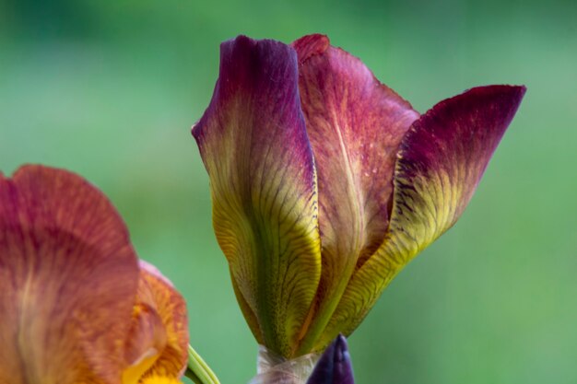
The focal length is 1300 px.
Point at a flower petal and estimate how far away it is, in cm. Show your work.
Pixel: (262, 185)
Endpoints: (245, 39), (281, 354)
Size in pixels = √((281 - 245)² + (354 - 39)²) = 317 px
True size ≈ 7.0 cm
Distance from the camera = focal length × true size / size in pixels = 1300 × 7.0 / 317 = 28.7 cm
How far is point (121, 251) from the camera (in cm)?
23.4
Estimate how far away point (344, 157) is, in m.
0.303
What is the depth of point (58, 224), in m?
0.233
